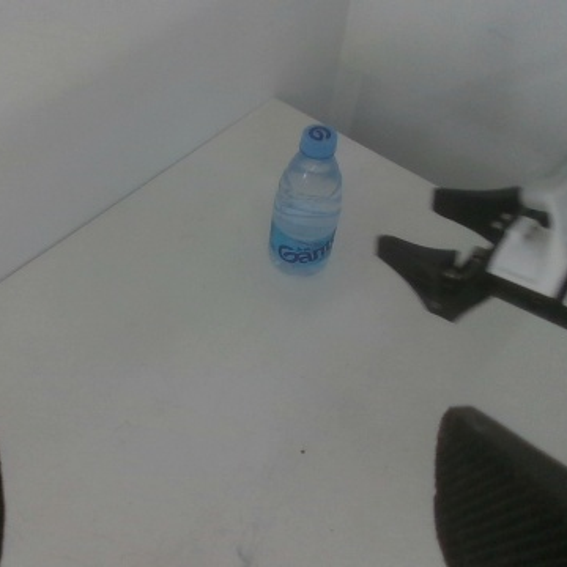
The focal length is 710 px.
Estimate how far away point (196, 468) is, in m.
0.619
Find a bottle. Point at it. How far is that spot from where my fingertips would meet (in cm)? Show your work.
Where the fingertips would meet: pixel (217, 470), depth ≈ 11.9 cm
Bottle: pixel (307, 199), depth ≈ 64.0 cm
Ahead = object depth - fingertip depth = 64.0 - 11.9 = 52.1 cm
Right of the fingertips ≈ 9.8 cm
Down from the fingertips ≈ -10.8 cm
Distance = √(ahead² + right² + down²) = √(52.1² + 9.8² + (-10.8)²) = 54.1 cm
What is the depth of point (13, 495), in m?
0.610
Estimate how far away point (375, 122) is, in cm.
104.9
